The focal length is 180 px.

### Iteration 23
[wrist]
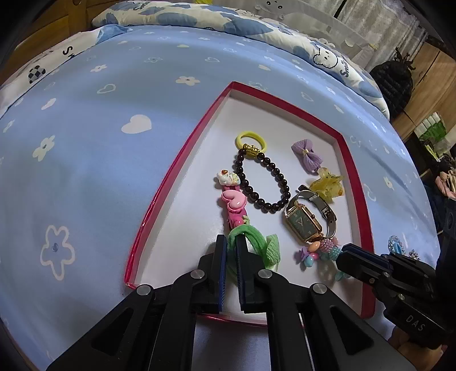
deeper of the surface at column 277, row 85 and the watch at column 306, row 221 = surface at column 277, row 85
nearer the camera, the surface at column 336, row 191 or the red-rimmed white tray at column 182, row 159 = red-rimmed white tray at column 182, row 159
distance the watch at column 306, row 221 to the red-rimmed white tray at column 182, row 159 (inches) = 5

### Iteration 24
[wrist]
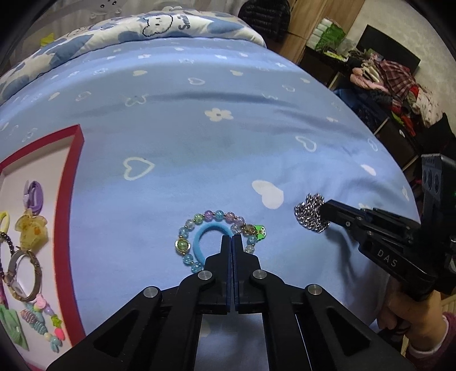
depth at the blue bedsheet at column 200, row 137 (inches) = 8
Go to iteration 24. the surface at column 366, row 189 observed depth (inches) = 9

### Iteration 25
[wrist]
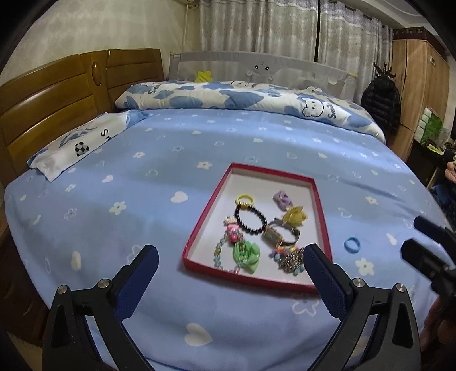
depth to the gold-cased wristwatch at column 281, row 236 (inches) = 11
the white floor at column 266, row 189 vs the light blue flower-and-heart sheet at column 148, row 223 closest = light blue flower-and-heart sheet
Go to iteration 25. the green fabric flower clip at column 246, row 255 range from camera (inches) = 11
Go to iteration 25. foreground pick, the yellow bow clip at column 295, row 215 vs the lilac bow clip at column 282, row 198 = yellow bow clip
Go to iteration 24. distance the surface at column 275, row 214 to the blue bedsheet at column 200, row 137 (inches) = 5
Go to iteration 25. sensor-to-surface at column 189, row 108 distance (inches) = 41
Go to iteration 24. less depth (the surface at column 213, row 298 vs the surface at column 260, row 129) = surface at column 213, row 298
